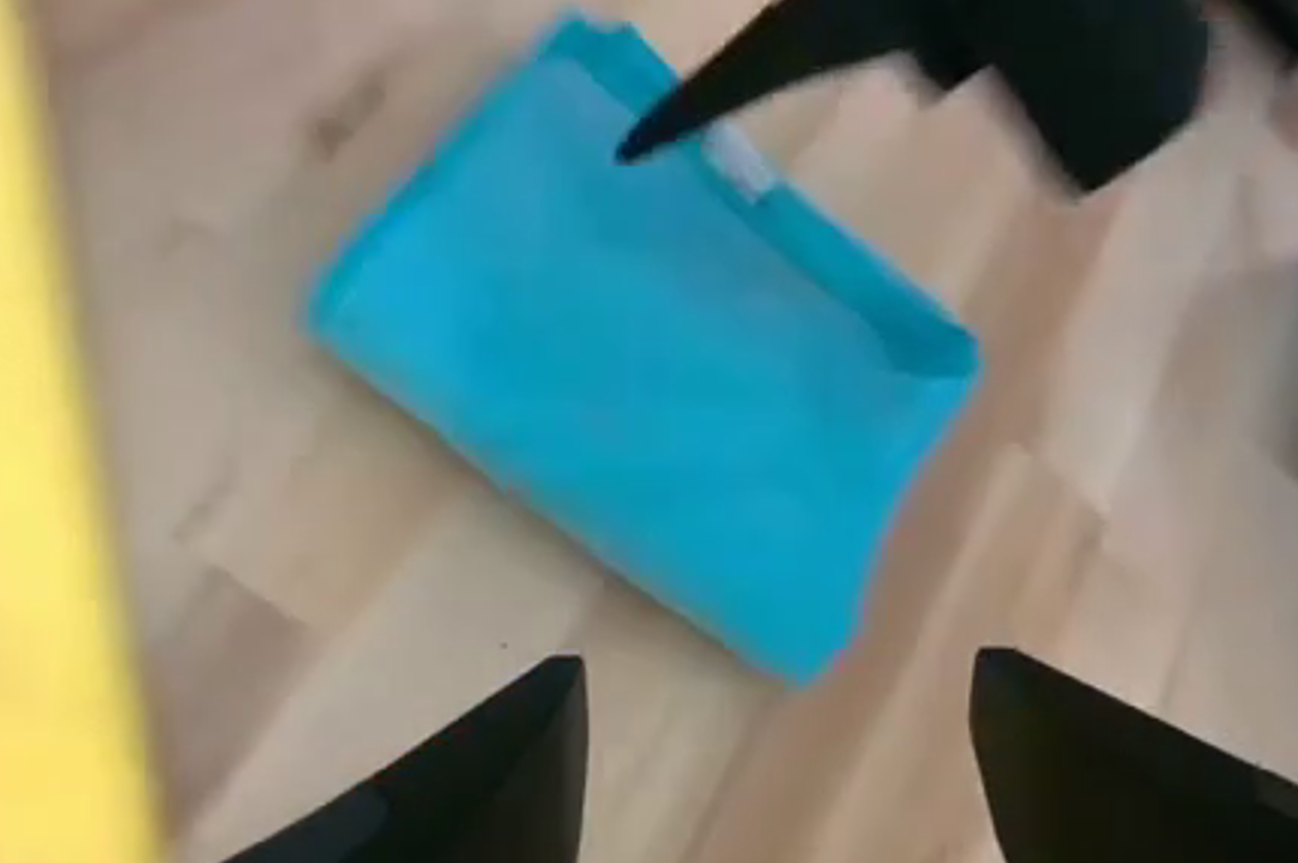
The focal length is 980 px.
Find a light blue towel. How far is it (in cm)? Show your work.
Location: (632, 324)
Edges: (438, 153), (885, 526)
Size in pixels = sqrt((885 - 438)**2 + (526 - 153)**2) = 582 px
Real size ~ 14.9 cm
Distance from the camera = focal length * real size / size in pixels = 980 * 14.9 / 582 = 25.1 cm
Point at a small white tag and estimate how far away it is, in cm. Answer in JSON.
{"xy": [732, 152], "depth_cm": 26.7}
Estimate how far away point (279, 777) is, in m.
0.210
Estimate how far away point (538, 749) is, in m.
0.082
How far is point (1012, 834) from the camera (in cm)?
9.4
